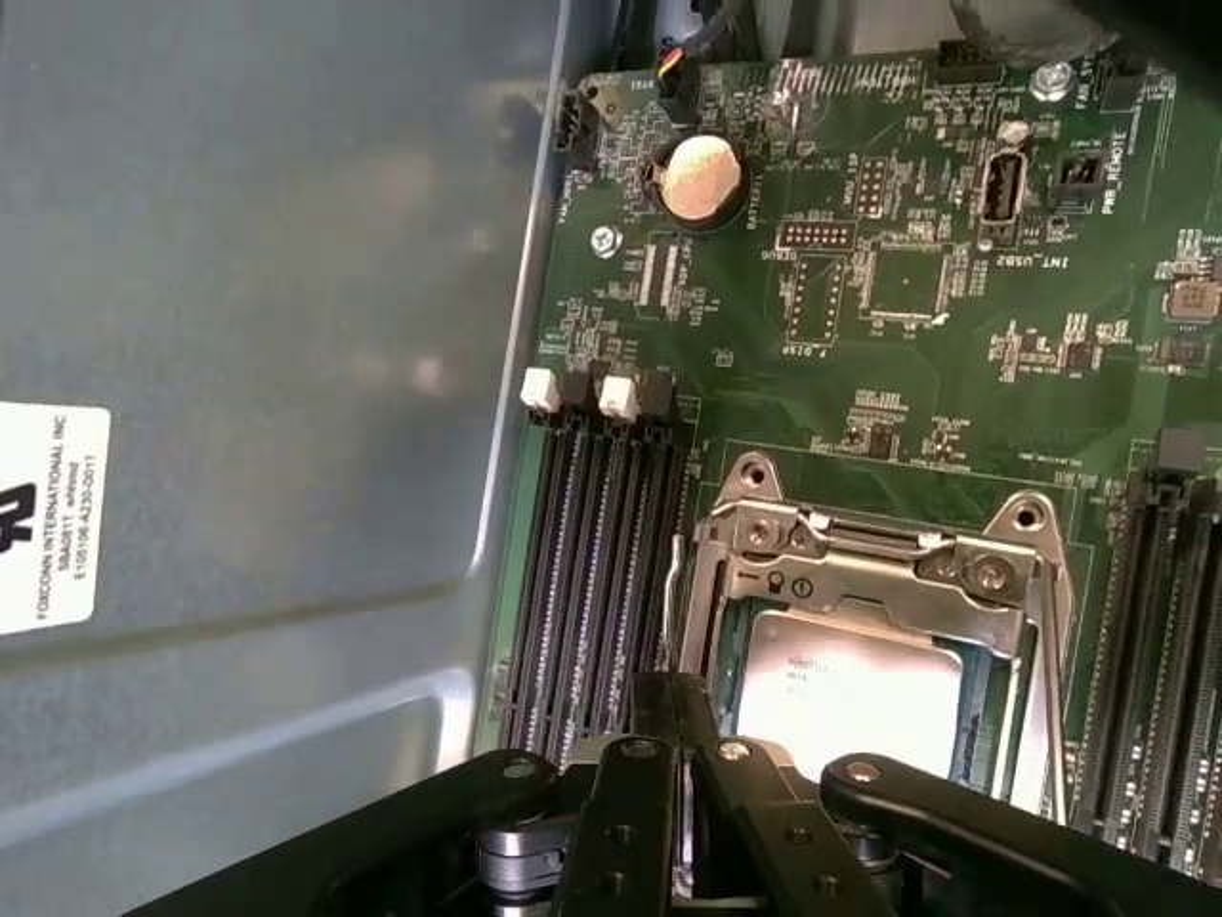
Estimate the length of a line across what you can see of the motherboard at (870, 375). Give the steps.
Real size ≈ 14.4 cm
Endpoints: (858, 734), (882, 57)
Size in the image = sqrt((882 - 858)^2 + (734 - 57)^2) = 677 px
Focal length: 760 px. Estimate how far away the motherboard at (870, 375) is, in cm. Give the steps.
Distance from the camera = focal length * real size / size in the image = 760 * 14.4 / 677 = 16.2 cm
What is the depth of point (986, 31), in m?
0.15
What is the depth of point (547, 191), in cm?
19.1
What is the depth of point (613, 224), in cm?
18.7
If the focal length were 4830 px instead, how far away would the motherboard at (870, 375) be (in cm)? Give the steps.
Distance from the camera = focal length * real size / size in the image = 4830 * 14.4 / 677 = 102.7 cm
